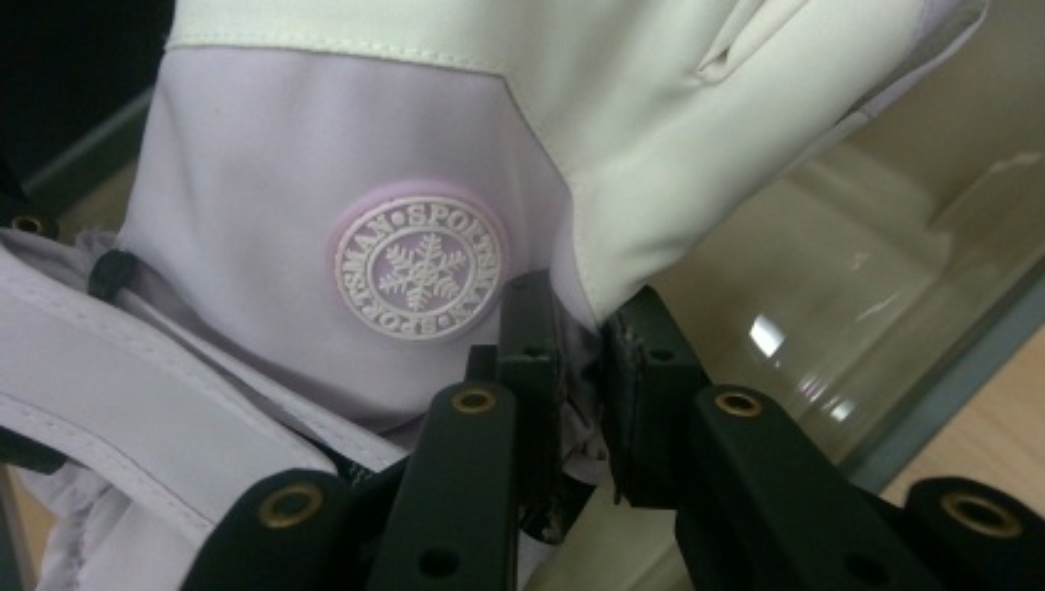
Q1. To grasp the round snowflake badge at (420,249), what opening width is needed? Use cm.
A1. Close to 2.8 centimetres.

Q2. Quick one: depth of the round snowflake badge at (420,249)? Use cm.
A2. The round snowflake badge at (420,249) sits about 9.1 centimetres away.

